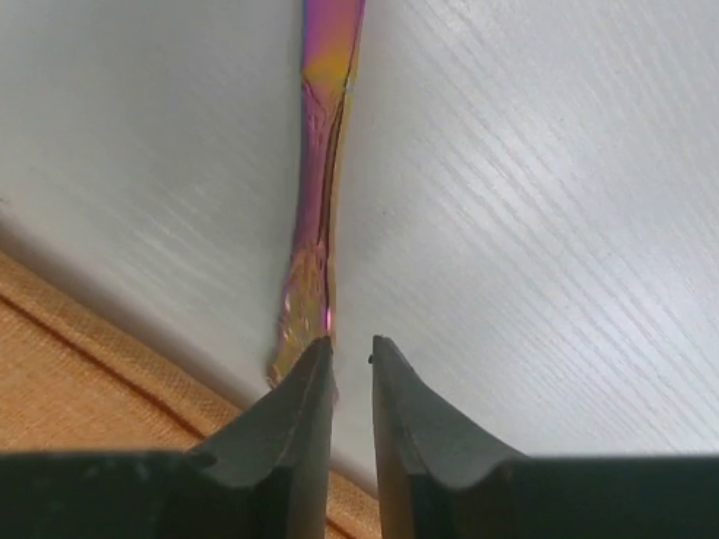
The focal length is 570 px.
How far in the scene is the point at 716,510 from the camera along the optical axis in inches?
1.24

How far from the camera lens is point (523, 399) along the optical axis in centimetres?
19.5

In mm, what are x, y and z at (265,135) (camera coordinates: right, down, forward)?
(-25, -35, 150)

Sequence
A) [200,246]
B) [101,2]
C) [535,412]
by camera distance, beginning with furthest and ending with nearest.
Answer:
[535,412], [200,246], [101,2]

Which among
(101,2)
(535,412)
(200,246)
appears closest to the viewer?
(101,2)

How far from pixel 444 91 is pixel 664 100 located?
57 mm

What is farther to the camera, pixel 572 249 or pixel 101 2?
pixel 572 249

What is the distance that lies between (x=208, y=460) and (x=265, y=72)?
0.337ft

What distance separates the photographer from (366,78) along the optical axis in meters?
0.144

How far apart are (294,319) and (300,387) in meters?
0.071

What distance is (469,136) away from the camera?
15.2cm

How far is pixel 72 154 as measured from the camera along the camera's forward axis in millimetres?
152

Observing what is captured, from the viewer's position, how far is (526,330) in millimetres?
181

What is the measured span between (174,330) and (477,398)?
4.04 inches

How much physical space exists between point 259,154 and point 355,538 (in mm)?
144

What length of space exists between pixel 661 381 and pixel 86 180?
192mm

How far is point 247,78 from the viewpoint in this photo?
0.471 feet

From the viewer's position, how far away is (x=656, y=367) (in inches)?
7.46

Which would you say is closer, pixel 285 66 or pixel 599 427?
pixel 285 66

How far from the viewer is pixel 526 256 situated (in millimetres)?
169

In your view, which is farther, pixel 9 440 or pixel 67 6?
pixel 9 440

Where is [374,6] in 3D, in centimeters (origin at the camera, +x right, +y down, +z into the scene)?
(0.4, -6.3, 13.7)

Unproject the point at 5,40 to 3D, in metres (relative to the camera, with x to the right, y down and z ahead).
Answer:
(-0.086, -0.056, 0.139)
